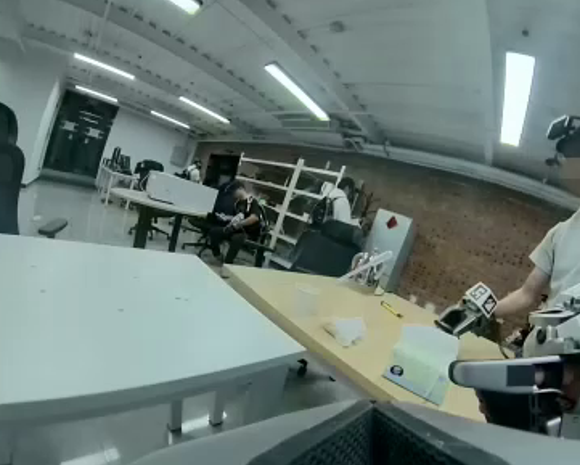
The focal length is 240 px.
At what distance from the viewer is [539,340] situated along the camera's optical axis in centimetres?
15.8

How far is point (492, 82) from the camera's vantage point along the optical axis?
1.505 m

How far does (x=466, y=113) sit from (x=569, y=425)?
11.009 feet

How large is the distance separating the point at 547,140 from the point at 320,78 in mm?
2809

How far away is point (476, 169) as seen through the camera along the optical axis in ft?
8.797

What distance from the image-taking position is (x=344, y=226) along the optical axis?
1825 mm

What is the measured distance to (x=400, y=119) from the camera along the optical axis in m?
3.333

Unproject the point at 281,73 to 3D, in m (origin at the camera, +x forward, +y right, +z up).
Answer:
(2.816, -0.183, 1.879)

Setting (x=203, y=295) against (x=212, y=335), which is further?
(x=203, y=295)

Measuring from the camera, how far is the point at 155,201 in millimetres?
2323

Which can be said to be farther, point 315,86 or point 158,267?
point 315,86

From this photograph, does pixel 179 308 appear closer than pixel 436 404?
No

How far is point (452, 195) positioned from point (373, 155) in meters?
1.628

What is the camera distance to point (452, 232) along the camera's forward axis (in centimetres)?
304.1

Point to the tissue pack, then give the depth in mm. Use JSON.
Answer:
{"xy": [423, 359], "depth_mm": 363}

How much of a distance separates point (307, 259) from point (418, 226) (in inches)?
93.84

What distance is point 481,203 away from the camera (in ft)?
9.315

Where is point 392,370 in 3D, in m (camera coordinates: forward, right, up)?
(0.396, 0.191, -0.272)
